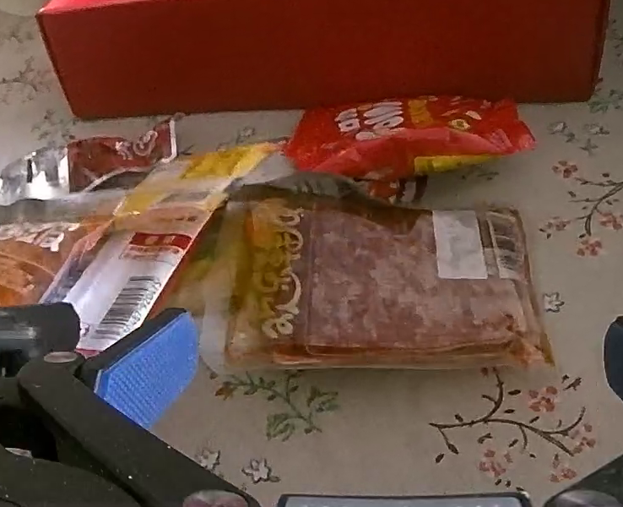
Question: Tell me the distance from the camera to point <354, 177>. Reply in plain English.
Answer: Somewhere near 24.9cm.

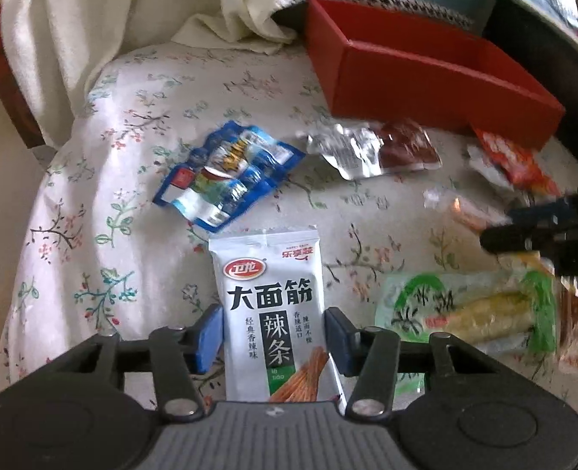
Question: Tell me the distance from the camera to point <382, 405>. Reply in plain English.
Answer: Somewhere near 6.1cm.

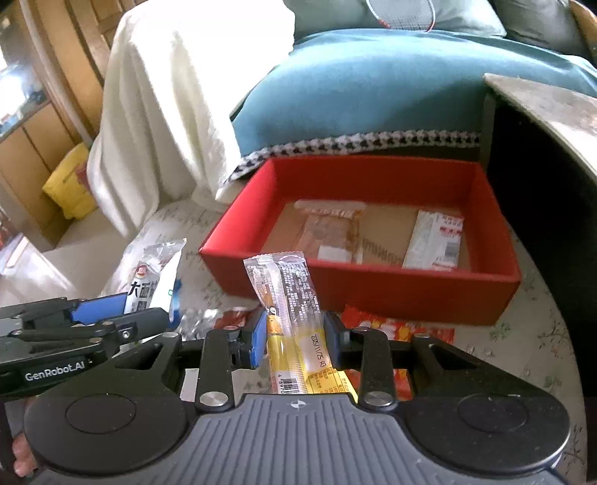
Question: Tell me the distance from the camera to point <200, 117>. Reply in plain English.
Answer: Somewhere near 31.5cm.

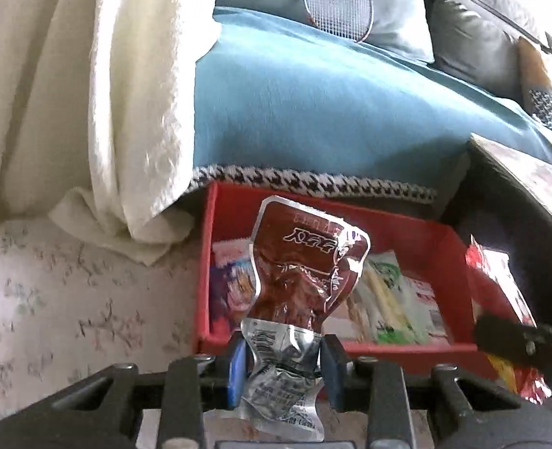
Question: Tell me the distance from the camera to point <500, 91>. Reply in plain English.
Answer: Somewhere near 107.6cm.

